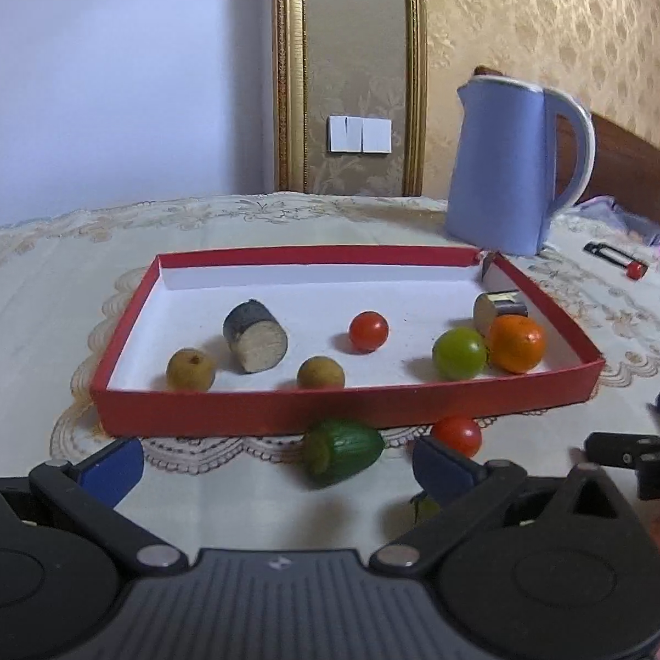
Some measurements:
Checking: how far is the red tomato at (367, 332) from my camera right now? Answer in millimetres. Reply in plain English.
The red tomato at (367, 332) lies at roughly 258 millimetres from the camera.
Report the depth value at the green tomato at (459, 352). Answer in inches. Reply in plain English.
The distance from the camera to the green tomato at (459, 352) is 9.0 inches.
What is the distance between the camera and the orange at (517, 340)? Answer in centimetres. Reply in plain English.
In this image, the depth of the orange at (517, 340) is roughly 23.3 centimetres.
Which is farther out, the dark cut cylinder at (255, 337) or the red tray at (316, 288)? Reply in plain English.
Of the dark cut cylinder at (255, 337) and the red tray at (316, 288), the camera is farther from the red tray.
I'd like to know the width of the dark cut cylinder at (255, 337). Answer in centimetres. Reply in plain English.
The span of the dark cut cylinder at (255, 337) from edge to edge is 3.2 centimetres.
